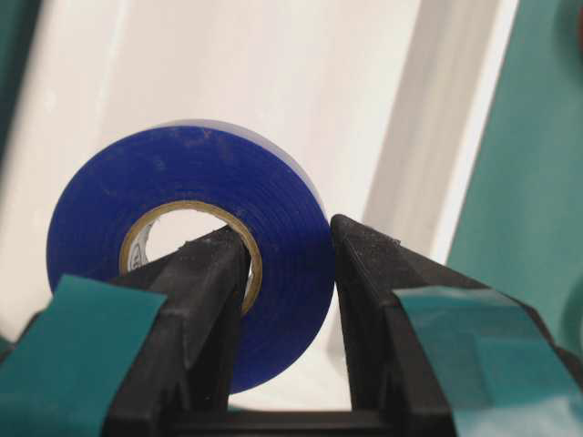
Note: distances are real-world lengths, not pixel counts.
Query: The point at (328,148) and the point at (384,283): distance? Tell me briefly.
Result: 22.3 cm or so.
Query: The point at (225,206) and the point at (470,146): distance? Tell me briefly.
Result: 18.0 cm or so.
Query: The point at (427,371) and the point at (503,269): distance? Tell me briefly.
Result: 27.0 cm or so.
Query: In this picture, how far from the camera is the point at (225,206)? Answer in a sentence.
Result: It's about 14.3 cm away.
